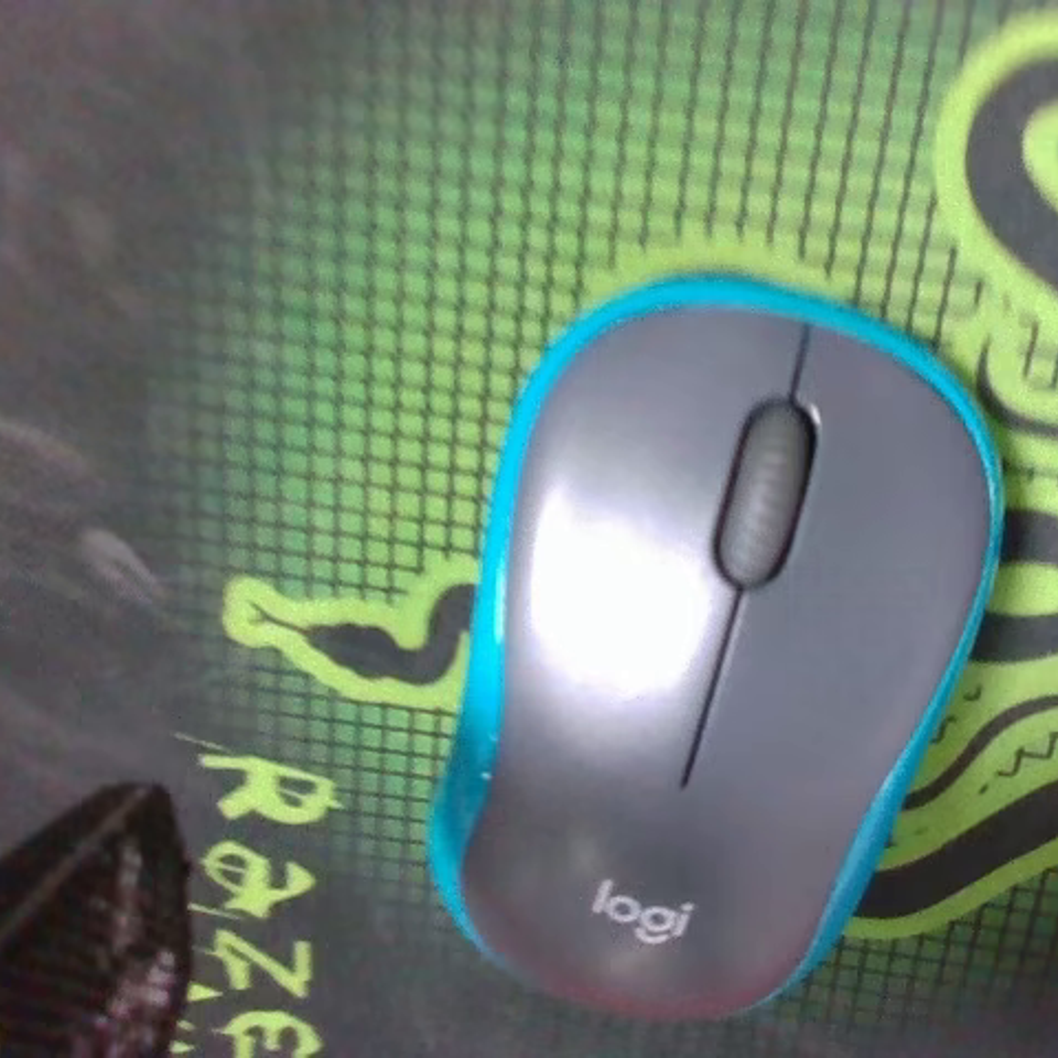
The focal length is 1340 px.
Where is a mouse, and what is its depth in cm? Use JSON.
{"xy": [746, 527], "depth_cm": 14.5}
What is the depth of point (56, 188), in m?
0.164
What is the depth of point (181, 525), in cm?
18.0
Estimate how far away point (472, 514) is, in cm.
17.6
